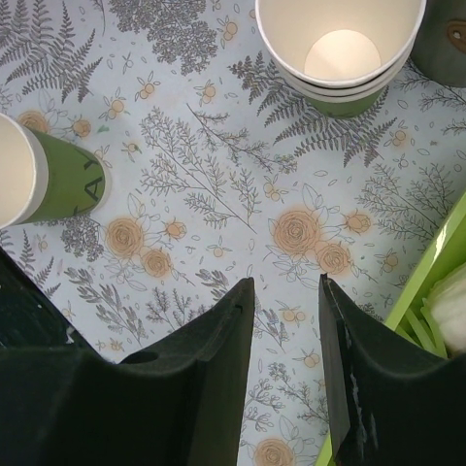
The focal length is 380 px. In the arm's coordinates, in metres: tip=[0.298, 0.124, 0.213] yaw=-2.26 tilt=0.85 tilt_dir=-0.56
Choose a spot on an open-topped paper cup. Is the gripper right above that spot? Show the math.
Open-topped paper cup: pixel (335, 44)
Going straight down, the gripper lands at: (320, 251)
Error right in the picture ≈ 0.013 m
Error up in the picture ≈ 0.165 m
Picture right, in the arm's axes = (cos(yaw), sin(yaw)) = (cos(-2.26), sin(-2.26)) = (-0.636, -0.772)
Picture up, in the arm's axes = (-sin(yaw), cos(yaw)) = (0.772, -0.636)
Move = error right · picture right + error up · picture up = 0.013 · (-0.636, -0.772) + 0.165 · (0.772, -0.636) = (0.119, -0.115) m
Goal = tip + move = (0.298, 0.124) + (0.119, -0.115) = (0.417, 0.009) m
Length of the move = √(0.119² + (-0.115)²) = 0.165 m
Lined up (within 0.02 m)? 0.165 ≥ 0.02, so no
